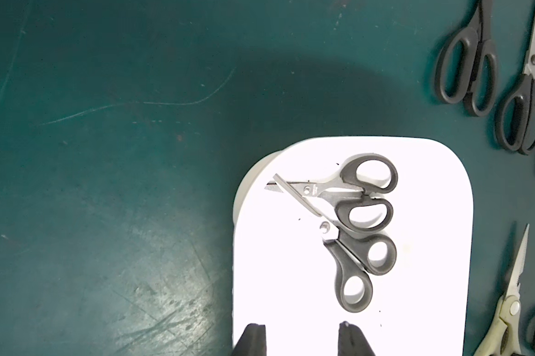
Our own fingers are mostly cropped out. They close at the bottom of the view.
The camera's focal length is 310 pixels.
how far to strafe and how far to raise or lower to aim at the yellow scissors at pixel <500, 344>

21.2 cm right and 22.2 cm down, roughly.

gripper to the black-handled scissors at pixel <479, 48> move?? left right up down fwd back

Approximately 15.6 cm right, 5.3 cm up and 22.9 cm forward.

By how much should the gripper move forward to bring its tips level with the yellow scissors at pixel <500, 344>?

Close to 15.6 cm.

